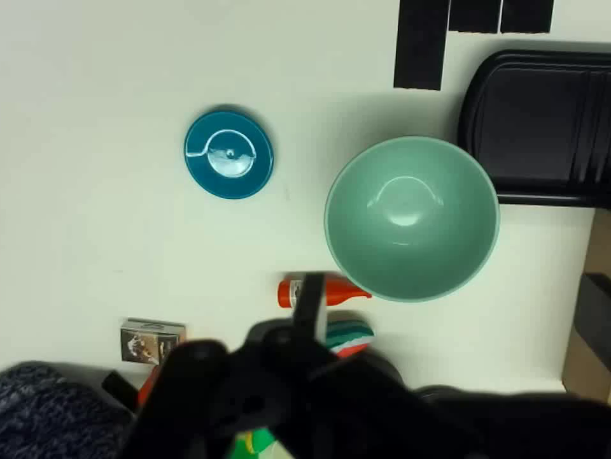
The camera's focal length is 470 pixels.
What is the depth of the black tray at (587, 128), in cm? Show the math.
Actual size ≈ 15.6 cm
Opposite edges: (585, 207), (591, 52)
Size in the image = √((591 − 585)² + (207 − 52)²) = 155 px
Depth = focal length × actual size / size in the image = 470 × 15.6 / 155 = 47.3 cm
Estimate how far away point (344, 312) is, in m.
0.58
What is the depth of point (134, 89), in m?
0.50
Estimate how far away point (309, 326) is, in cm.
12.5
